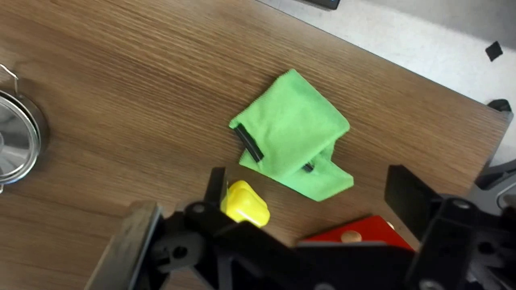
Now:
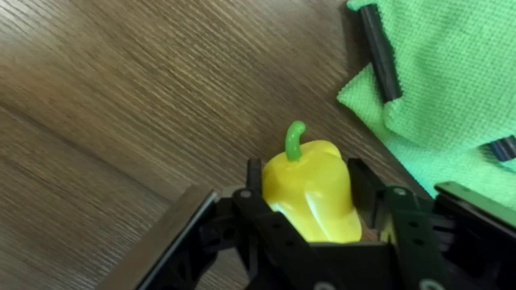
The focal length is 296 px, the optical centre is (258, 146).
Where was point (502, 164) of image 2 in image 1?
[311, 173]
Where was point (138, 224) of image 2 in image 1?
hidden
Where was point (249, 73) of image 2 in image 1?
[197, 162]
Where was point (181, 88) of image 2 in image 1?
[168, 178]
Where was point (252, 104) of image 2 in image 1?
[203, 175]
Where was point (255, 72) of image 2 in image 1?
[200, 161]
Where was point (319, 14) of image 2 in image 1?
[219, 130]
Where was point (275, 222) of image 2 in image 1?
on the gripper
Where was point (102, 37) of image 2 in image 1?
[124, 168]
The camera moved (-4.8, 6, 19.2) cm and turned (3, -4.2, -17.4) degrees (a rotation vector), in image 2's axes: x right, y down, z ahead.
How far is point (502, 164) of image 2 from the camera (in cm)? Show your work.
In image 1: (311, 173)
Lens distortion: small
With the camera's turn undone = (311, 173) rotated by (-3, 4.2, 17.4) degrees = (321, 207)
Disparity in x = 321 - 502 = -181 px
Pixels from centre = 321 - 258 = 63 px
Depth = (focal length * move right - pixels from centre * move ahead) / disparity = (296 * (-4.8) - 63 * 19.2) / (-181) = (-1420.8 - 1209.6) / (-181) = -2630.4 / (-181) = 14.5 cm
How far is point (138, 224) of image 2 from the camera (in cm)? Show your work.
In image 1: hidden, so can't triangulate
Depth ≈ 19.8 cm
